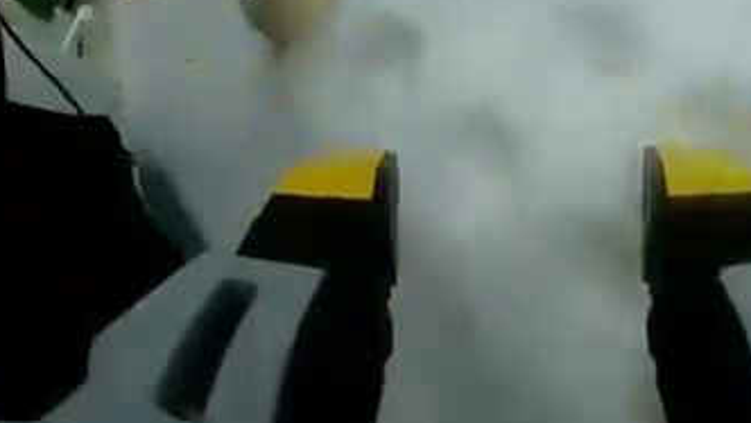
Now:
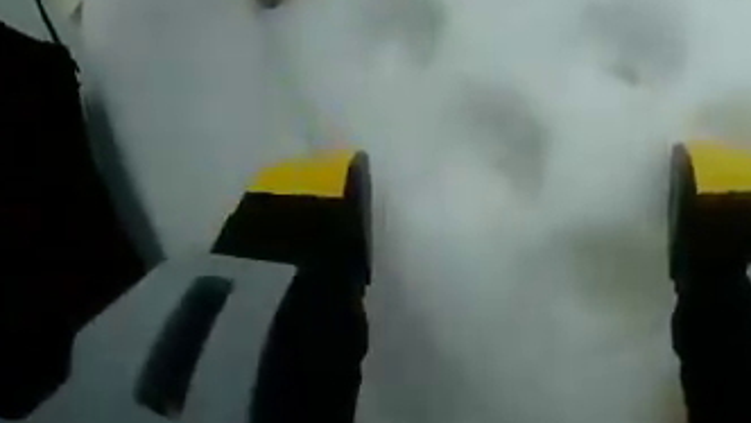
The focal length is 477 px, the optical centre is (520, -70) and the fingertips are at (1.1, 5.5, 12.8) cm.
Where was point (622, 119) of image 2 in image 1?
[597, 117]
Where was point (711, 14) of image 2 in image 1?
out of view
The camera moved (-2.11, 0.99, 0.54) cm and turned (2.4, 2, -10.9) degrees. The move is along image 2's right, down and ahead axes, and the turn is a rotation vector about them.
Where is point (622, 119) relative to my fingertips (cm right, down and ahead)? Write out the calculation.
Match in image 1: (597, 117)
Lens distortion: large, but it has little effect on this depth
With the camera's turn undone = (597, 117) rotated by (-2.4, -2, 10.9) degrees = (542, 149)
Parallax in x = 542 - 622 = -80 px
Pixels from centre = 542 - 520 = 22 px
Depth = (focal length * move right - pixels from centre * move ahead) / parallax = (477 * (-2.11) - 22 * 0.54) / (-80) = (-1006.47 - 11.88) / (-80) = -1018.35 / (-80) = 12.7 cm
Right of the camera ~ 3.0 cm
Down from the camera ~ 5.5 cm
From the fingertips = (right, down, depth) - fingertips = (3.0, 5.5, 12.7) - (1.1, 5.5, 12.8) = (1.9, 0.0, -0.1) cm
Between the fingers? yes
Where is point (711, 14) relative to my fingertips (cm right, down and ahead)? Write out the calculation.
Match in image 1: out of view, so can't triangulate
Depth by eye ~ 13.4 cm
Right of the camera ~ 5.7 cm
Down from the camera ~ 2.5 cm
From the fingertips = (right, down, depth) - fingertips = (5.7, 2.5, 13.4) - (1.1, 5.5, 12.8) = (4.6, -3.0, 0.6) cm
Between the fingers? no
